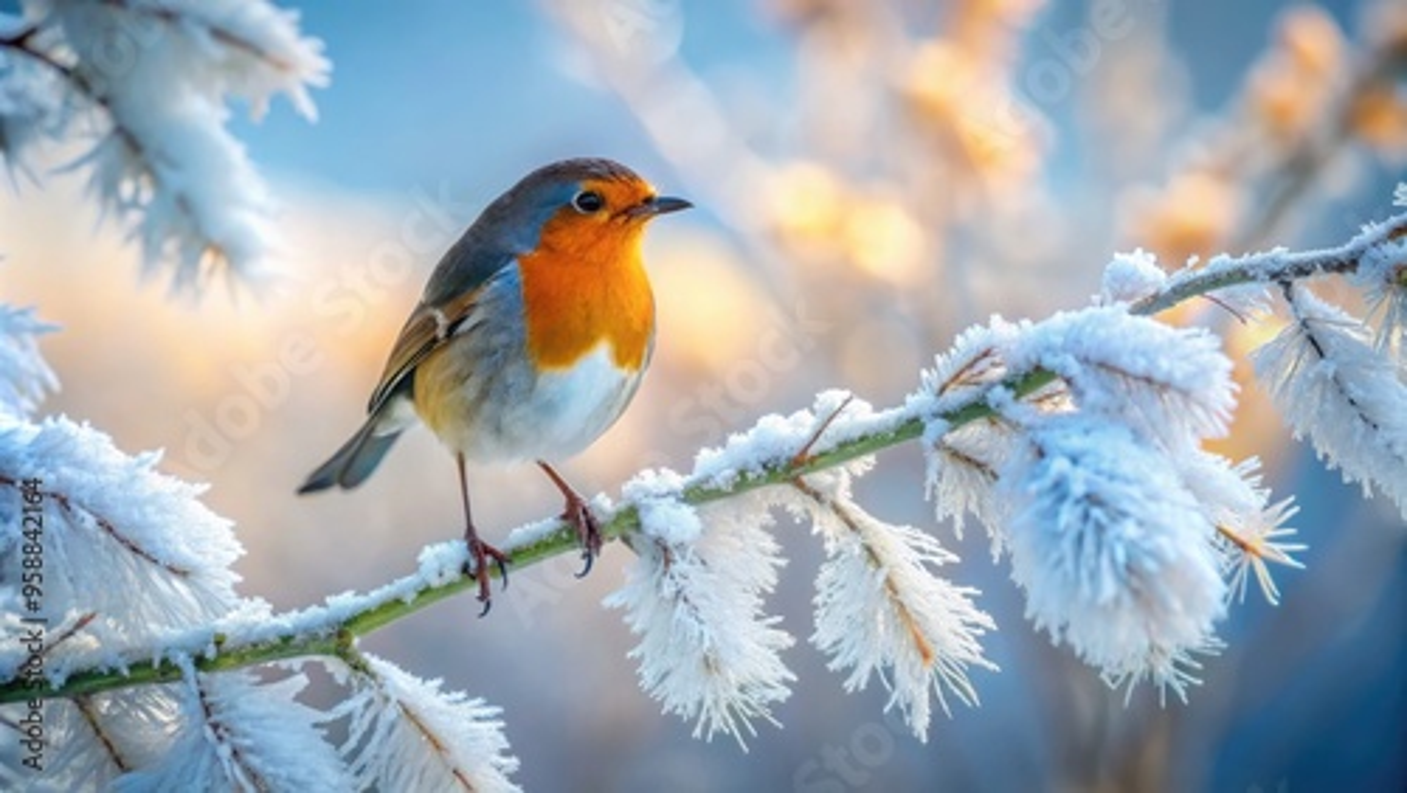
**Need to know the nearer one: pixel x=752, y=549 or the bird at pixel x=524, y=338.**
Pixel x=752, y=549

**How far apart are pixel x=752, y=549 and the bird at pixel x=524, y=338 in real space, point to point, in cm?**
17.7 centimetres

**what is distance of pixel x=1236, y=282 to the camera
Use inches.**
14.3 inches

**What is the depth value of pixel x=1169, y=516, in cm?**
33.0 centimetres

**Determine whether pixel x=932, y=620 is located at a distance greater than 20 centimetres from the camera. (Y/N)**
Y

